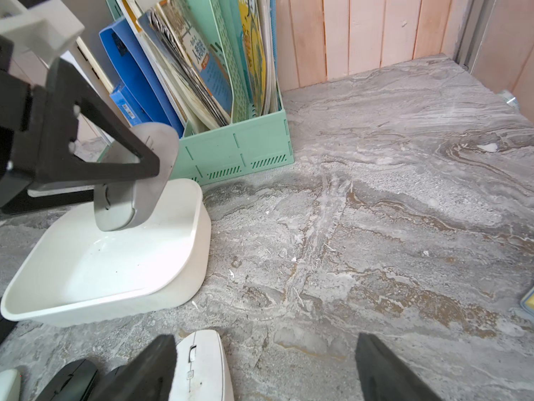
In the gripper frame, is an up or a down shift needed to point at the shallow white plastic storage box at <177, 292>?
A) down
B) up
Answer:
A) down
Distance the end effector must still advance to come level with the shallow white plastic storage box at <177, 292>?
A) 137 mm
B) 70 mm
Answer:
A) 137 mm
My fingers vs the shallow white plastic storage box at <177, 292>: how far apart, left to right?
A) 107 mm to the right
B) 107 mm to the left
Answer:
B) 107 mm to the left
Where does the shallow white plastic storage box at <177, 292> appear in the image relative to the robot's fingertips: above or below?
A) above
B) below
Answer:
A) above
